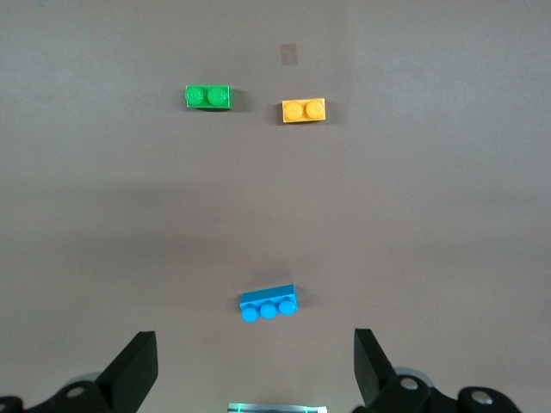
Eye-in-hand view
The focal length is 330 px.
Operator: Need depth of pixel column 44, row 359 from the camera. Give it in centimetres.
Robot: 62.8 centimetres
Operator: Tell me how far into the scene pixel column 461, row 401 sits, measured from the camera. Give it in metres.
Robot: 0.097 metres
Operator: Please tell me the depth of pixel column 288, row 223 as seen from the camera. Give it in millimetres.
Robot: 564 millimetres
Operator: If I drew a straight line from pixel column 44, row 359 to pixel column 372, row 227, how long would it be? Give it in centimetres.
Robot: 65.8 centimetres
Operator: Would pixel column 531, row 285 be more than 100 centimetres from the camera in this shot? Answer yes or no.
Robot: no
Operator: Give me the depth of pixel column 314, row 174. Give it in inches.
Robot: 21.5 inches
